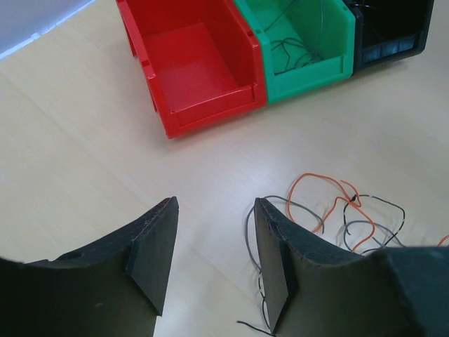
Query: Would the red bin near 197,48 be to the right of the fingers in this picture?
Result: nope
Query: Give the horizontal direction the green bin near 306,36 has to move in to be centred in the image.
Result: left
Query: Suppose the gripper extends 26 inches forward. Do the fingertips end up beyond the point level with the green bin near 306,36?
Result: yep
